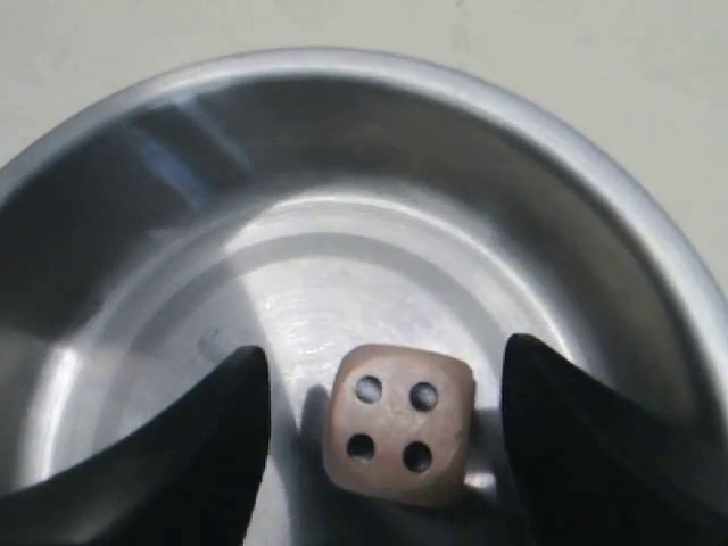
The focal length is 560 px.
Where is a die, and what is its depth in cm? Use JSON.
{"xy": [403, 400], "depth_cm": 11.5}
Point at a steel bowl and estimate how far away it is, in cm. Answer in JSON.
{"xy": [304, 204], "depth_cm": 16.4}
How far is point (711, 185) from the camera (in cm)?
15.3
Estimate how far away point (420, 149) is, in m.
0.143
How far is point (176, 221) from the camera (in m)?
0.161
